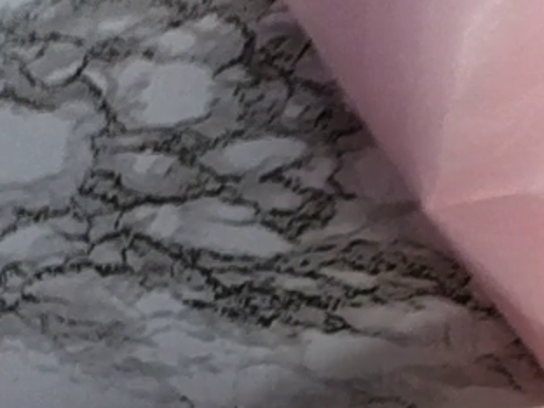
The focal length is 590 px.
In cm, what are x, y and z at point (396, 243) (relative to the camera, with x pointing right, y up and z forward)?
(3.0, -0.9, 13.7)

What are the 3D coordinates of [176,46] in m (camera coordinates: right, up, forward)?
(-0.028, 0.045, 0.165)

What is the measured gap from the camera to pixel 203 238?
141mm

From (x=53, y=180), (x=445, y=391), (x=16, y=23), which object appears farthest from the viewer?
(x=16, y=23)

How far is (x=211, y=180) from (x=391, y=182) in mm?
45

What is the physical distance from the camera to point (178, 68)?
0.162 metres

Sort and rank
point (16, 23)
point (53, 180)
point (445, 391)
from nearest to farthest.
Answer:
point (445, 391) → point (53, 180) → point (16, 23)

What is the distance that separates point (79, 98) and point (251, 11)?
55mm

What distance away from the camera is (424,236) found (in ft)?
0.452

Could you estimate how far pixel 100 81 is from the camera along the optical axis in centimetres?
16.2

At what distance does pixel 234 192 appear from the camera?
0.145 m

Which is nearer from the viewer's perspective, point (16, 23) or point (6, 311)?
point (6, 311)

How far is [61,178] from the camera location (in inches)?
5.90

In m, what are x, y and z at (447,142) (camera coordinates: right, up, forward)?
(0.029, 0.011, 0.094)

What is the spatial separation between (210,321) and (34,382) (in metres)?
0.046

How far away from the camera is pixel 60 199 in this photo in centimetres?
14.7

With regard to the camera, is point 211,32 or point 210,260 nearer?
point 210,260

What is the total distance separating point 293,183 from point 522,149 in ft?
0.205

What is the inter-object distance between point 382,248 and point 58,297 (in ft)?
0.261

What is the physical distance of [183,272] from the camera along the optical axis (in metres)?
0.137

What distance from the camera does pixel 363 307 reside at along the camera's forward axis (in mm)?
132

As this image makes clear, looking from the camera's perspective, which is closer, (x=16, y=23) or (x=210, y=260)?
(x=210, y=260)

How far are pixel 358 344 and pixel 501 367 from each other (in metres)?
0.034
